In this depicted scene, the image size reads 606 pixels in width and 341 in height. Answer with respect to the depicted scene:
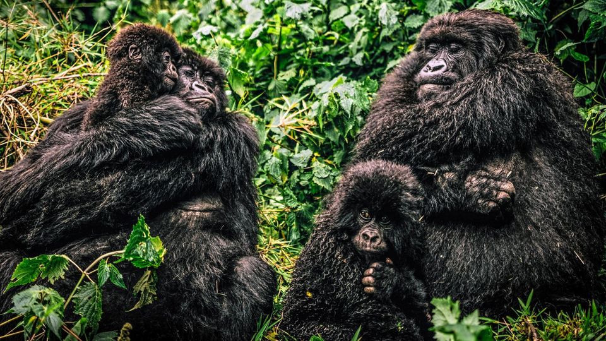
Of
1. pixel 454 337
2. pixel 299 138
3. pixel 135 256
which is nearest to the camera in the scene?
pixel 454 337

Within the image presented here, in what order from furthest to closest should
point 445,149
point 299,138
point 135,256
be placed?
point 299,138
point 445,149
point 135,256

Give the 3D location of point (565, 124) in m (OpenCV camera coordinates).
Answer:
(1.82, -0.32, 4.09)

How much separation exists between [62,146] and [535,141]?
3.17 metres

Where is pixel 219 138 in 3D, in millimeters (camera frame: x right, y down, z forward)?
(-560, -215, 3990)

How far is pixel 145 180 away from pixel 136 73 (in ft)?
2.47

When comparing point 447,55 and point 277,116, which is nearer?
point 447,55

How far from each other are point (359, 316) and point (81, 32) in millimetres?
4871

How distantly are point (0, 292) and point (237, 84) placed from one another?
2656 mm

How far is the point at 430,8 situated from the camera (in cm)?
543

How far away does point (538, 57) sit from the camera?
4.20m

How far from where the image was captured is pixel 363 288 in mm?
3547

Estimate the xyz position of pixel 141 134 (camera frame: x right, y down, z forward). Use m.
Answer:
(-1.02, -0.23, 3.74)

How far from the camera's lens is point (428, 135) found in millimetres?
3926

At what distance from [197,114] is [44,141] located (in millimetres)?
1151

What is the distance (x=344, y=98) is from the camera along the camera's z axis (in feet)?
16.0

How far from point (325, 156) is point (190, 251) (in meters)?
1.98

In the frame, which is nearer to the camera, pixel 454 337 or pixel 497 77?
pixel 454 337

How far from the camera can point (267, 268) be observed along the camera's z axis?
386 centimetres

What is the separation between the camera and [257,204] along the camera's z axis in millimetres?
4461

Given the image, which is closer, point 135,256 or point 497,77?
point 135,256

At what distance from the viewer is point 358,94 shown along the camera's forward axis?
4980 mm

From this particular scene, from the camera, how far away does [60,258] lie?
322cm
